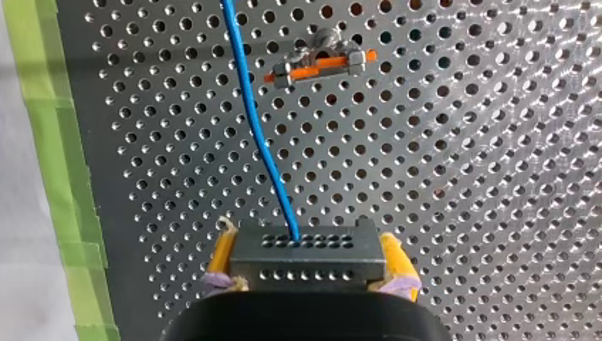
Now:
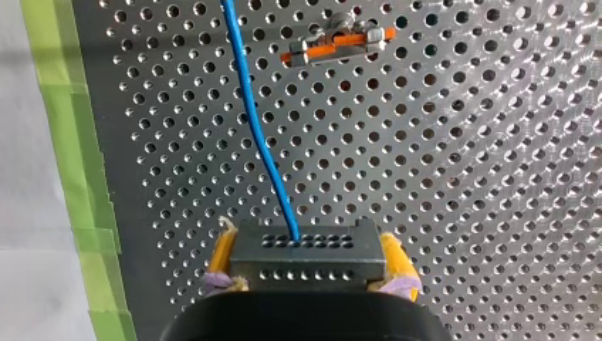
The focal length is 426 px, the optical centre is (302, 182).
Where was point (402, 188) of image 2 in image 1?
[389, 199]
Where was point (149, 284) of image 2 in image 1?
[136, 299]
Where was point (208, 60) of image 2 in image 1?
[194, 74]
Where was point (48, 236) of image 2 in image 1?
[34, 251]
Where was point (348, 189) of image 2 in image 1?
[334, 200]
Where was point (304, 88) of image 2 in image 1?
[291, 102]
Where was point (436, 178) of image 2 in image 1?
[422, 190]
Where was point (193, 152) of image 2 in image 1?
[180, 166]
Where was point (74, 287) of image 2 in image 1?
[60, 302]
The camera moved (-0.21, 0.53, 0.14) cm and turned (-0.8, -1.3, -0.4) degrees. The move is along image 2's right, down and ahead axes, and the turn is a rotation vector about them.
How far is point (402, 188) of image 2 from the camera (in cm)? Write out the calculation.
Match in image 1: (389, 199)
Lens distortion: small
Without the rotation = (389, 199) rotated by (0.8, 1.3, 0.4) degrees = (399, 194)
Disparity in y = 194 - 188 = 6 px, too small to triangulate
Estimated depth ~ 34.1 cm
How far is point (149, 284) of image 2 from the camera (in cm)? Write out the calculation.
Match in image 1: (136, 299)
Lens distortion: small
Without the rotation = (136, 299) rotated by (0.8, 1.3, 0.4) degrees = (147, 291)
Disparity in y = 291 - 284 = 7 px, too small to triangulate
Estimated depth ~ 40.2 cm
